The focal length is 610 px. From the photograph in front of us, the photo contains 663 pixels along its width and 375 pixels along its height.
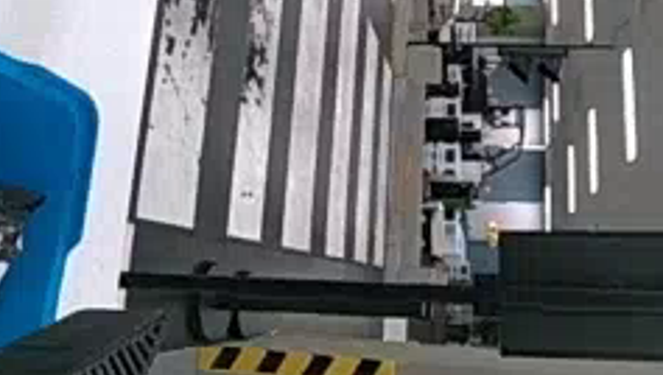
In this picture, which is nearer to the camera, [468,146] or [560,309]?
[560,309]

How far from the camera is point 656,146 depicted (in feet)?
18.156

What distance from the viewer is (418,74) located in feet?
23.552

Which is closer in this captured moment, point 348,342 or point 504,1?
point 348,342

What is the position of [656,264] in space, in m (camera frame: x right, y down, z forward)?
(0.848, 0.202, 1.534)

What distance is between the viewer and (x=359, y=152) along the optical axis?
17.590 feet

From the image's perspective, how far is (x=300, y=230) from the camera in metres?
3.793

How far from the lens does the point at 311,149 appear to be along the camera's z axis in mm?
3953

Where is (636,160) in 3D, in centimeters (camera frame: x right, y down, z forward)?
(327.5, -28.2, 625.0)

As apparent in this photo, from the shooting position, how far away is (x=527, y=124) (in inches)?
465.78

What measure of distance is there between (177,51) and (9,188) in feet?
6.276

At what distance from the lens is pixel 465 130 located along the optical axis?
1017.7 centimetres

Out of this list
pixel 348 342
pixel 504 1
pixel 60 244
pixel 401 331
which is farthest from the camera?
pixel 504 1

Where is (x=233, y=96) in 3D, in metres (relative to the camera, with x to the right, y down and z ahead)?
(-0.435, -0.414, 2.763)

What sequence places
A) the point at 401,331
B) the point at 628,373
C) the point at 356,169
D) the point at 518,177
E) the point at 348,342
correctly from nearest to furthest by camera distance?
the point at 628,373 → the point at 348,342 → the point at 356,169 → the point at 401,331 → the point at 518,177

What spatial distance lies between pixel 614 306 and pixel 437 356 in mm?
1104

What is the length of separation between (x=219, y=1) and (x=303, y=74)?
119.2 centimetres

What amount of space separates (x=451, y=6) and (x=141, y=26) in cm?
1044.0

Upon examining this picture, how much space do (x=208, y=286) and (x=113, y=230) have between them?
1134 mm

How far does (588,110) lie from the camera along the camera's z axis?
28.688 ft

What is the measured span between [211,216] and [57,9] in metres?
2.062

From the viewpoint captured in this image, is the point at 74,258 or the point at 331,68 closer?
the point at 74,258

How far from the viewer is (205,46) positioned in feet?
8.136
